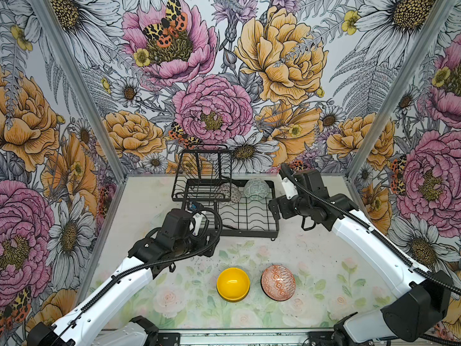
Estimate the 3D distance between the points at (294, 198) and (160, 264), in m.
0.41
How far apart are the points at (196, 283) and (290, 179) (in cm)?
55.4
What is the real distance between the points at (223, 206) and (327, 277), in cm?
50.6
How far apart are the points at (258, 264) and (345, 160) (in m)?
0.72
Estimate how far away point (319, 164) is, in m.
1.24
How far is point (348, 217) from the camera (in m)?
0.52
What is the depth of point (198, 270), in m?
0.92
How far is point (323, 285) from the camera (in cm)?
87.9
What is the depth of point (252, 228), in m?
1.01
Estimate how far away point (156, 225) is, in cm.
104.9
